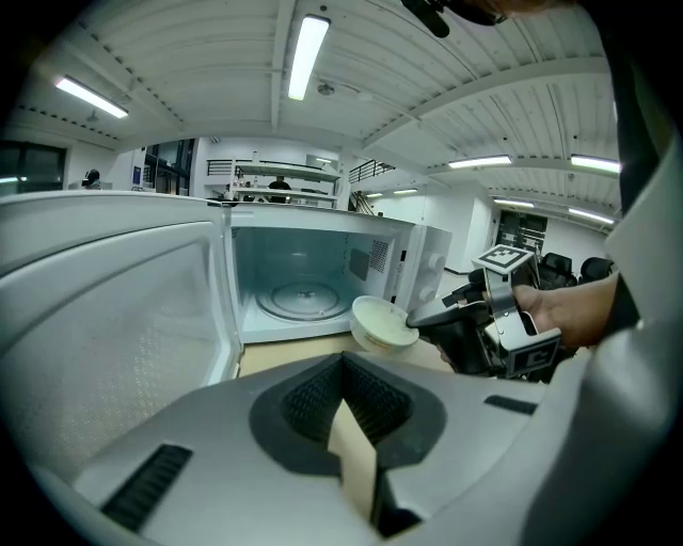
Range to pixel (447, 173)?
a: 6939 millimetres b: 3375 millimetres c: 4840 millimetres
b

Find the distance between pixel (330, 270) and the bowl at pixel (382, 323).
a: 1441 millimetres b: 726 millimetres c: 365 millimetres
c

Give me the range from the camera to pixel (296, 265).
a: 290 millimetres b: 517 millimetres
b

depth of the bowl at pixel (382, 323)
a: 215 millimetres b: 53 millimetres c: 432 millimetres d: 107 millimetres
a

